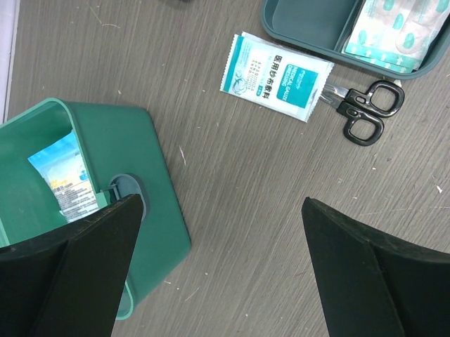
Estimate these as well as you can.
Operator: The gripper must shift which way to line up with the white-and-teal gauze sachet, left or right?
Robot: Right.
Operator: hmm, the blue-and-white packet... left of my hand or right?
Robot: Left.
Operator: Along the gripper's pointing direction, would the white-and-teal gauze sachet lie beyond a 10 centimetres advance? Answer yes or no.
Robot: Yes.
